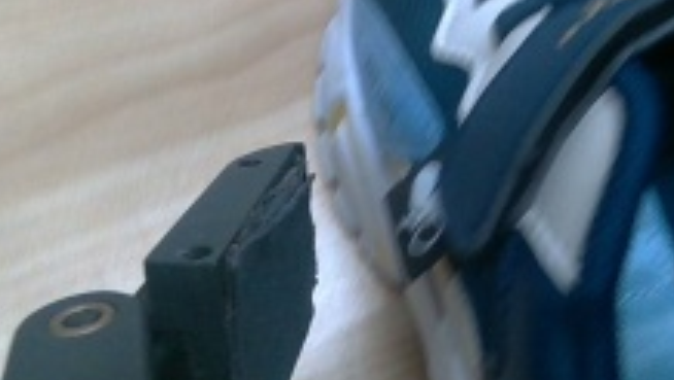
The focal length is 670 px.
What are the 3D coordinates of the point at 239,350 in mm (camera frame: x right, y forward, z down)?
(-11, 79, 18)

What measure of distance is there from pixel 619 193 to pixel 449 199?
0.03 metres

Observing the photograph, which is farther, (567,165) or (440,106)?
(440,106)

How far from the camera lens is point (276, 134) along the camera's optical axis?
0.607 ft

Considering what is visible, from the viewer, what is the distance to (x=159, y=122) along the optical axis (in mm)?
184

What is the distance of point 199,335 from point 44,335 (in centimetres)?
1.5

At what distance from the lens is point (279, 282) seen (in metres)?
0.09

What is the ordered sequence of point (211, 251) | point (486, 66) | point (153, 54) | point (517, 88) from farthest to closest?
point (153, 54) > point (486, 66) > point (517, 88) > point (211, 251)

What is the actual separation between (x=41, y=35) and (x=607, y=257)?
165 mm

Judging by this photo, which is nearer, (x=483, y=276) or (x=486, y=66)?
(x=483, y=276)

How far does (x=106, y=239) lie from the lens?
16.9 centimetres

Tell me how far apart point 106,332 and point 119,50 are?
0.13 m

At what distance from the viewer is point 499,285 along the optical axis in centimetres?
9.7

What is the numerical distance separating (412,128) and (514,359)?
55 millimetres

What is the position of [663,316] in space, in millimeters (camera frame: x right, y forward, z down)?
(54, 104, 21)

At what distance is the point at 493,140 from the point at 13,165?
12.6 cm

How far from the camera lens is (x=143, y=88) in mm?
188

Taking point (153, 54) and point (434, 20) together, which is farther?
point (153, 54)

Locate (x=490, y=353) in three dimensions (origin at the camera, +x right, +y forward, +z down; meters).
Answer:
(0.024, 0.101, 0.025)

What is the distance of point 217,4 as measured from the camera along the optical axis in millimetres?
202

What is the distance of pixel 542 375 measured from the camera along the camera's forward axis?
0.281 feet

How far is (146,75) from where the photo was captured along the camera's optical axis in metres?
0.19

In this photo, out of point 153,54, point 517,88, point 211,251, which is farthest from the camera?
point 153,54
